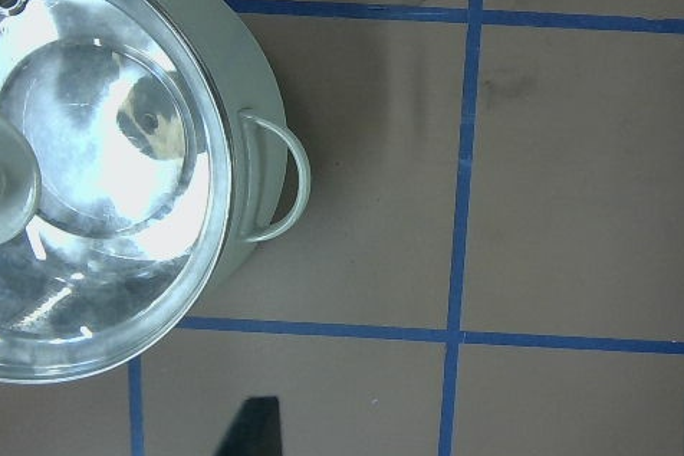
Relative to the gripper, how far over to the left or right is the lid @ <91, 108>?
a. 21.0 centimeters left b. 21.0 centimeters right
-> a
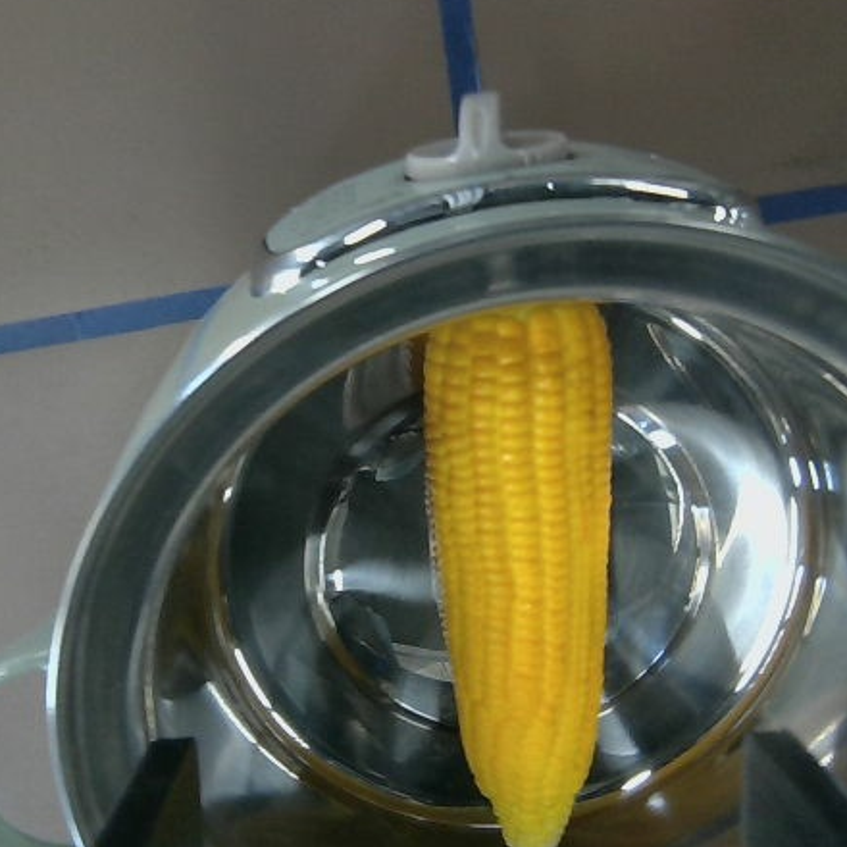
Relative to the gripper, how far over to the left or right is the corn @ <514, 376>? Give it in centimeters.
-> 1.8 centimeters right
